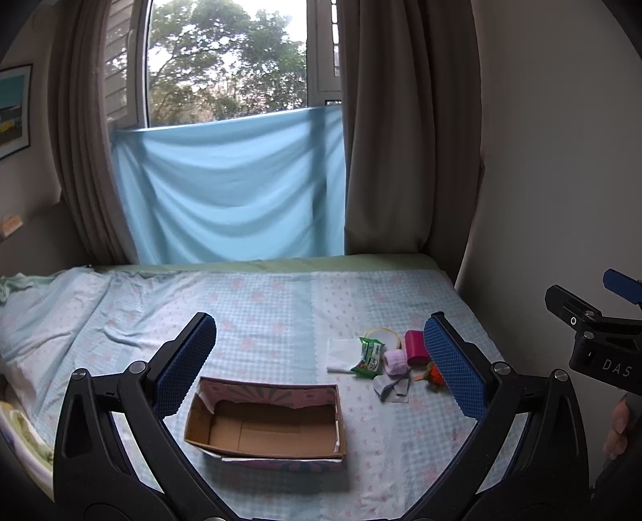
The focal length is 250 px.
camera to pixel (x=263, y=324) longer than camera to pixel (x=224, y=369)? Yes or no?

Yes

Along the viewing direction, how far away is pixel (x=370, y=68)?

About 68.6cm

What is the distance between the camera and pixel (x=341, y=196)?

About 115.5cm

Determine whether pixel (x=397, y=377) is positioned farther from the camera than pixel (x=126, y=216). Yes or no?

No

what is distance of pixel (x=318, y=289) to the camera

About 87.3cm

